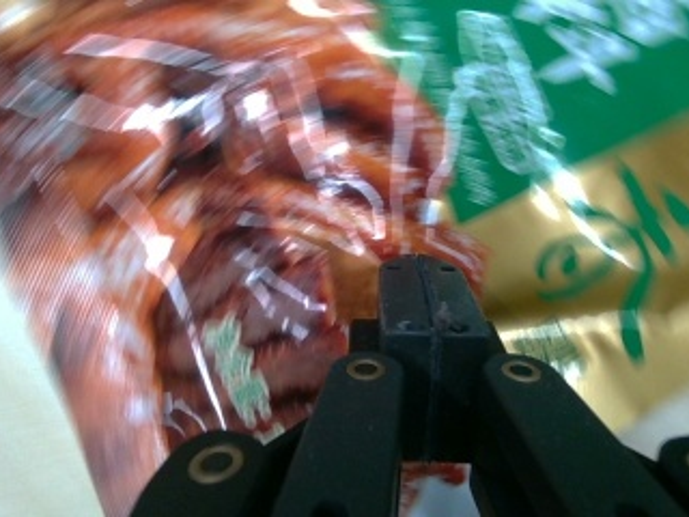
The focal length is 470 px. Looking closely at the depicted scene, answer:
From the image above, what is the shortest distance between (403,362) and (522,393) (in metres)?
0.019

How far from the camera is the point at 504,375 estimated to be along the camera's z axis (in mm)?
67

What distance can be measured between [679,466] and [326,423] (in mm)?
42

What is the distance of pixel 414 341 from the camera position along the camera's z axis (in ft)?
0.245

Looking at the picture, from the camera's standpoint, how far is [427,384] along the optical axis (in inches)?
2.97

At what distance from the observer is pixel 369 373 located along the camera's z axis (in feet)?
0.235

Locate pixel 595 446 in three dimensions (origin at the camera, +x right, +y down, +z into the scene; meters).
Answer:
(0.029, 0.022, 0.052)

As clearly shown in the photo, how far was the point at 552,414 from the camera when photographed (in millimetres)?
58

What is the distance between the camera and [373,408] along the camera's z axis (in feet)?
0.200

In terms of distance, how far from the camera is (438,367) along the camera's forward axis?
0.075 metres

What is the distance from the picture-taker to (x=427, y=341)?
7.4cm

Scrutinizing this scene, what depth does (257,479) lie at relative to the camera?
2.10 inches

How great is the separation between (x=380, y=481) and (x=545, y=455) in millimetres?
19

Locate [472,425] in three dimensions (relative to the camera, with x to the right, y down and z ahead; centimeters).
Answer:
(2.1, 2.8, 7.6)

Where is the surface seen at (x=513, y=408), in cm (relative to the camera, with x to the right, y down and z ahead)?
(2.2, 2.0, 6.0)
